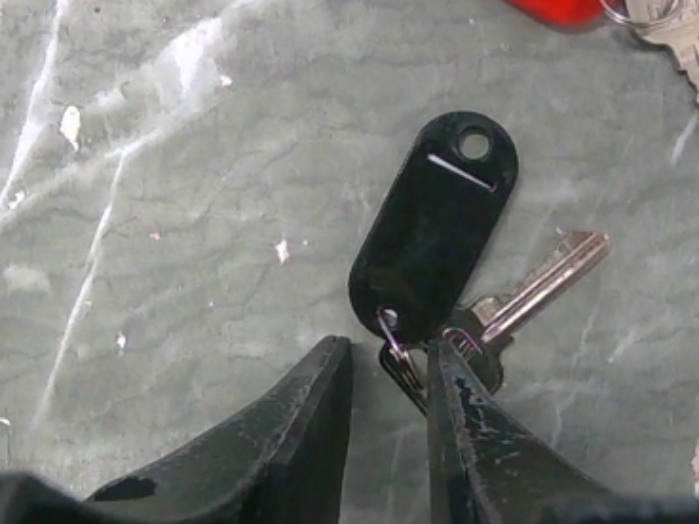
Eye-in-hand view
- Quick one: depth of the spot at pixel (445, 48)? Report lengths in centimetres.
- 14.9 cm
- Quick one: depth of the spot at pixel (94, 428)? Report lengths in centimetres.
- 15.9 cm
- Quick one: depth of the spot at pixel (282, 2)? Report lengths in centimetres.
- 15.0 cm
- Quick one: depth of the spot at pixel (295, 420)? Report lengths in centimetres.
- 10.1 cm
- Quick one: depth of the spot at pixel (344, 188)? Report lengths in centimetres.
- 15.2 cm
